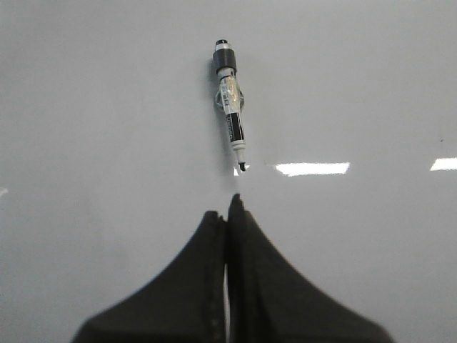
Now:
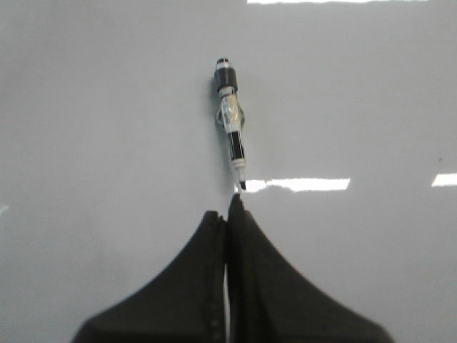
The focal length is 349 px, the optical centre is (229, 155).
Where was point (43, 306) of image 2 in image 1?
[43, 287]
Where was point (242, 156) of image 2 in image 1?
[241, 138]
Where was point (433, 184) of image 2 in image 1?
[431, 168]
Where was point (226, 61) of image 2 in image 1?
[224, 42]
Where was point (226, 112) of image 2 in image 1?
[225, 94]
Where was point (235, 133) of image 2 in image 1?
[235, 114]
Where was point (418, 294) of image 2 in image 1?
[415, 276]
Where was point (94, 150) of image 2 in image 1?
[92, 132]
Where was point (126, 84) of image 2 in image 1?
[123, 65]
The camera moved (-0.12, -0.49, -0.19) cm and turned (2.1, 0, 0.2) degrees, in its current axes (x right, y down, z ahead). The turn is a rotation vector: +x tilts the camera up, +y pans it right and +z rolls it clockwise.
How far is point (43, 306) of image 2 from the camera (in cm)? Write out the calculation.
Same point in image 1: (43, 287)
Lens distortion: small
Without the rotation = (43, 287) rotated by (-2.1, 0, -0.2) degrees = (41, 302)
Disparity in y = 302 - 306 = -4 px, too small to triangulate
Depth ≈ 34.5 cm
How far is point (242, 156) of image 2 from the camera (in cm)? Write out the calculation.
Same point in image 1: (241, 138)
Lens distortion: small
Without the rotation = (241, 138) rotated by (-2.1, 0, -0.2) degrees = (241, 151)
Disparity in y = 151 - 156 = -5 px, too small to triangulate
Depth ≈ 35.0 cm
